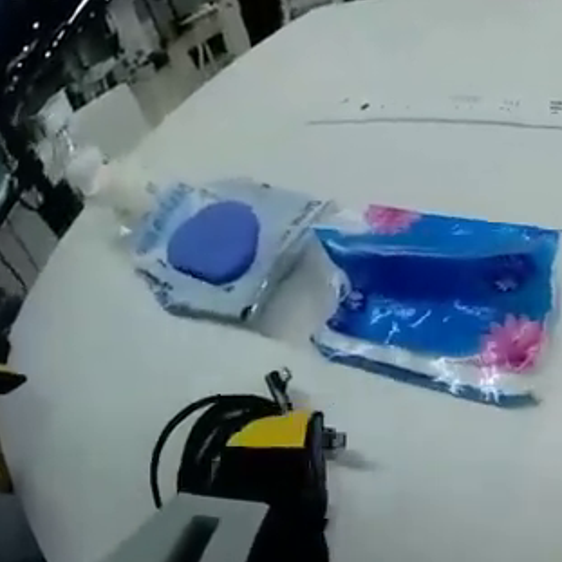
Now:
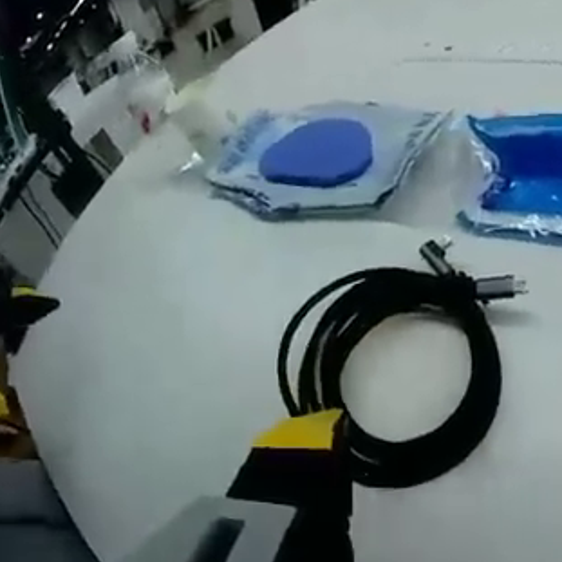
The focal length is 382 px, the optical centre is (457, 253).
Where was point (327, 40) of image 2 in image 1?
[268, 87]
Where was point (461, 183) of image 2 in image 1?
[320, 297]
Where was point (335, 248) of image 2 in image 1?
[213, 354]
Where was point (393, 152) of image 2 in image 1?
[273, 249]
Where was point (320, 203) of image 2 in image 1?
[205, 305]
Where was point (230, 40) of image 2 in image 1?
[221, 56]
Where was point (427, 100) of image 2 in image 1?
[321, 179]
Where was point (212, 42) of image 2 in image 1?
[204, 58]
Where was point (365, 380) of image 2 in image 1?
hidden
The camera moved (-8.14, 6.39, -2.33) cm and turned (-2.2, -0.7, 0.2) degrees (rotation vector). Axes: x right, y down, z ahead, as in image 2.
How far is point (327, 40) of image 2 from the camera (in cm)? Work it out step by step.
In image 1: (268, 87)
Lens distortion: too large to triangulate
Depth ≈ 51.5 cm
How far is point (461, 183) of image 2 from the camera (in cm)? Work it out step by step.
In image 1: (320, 297)
Lens distortion: too large to triangulate
Depth ≈ 25.7 cm
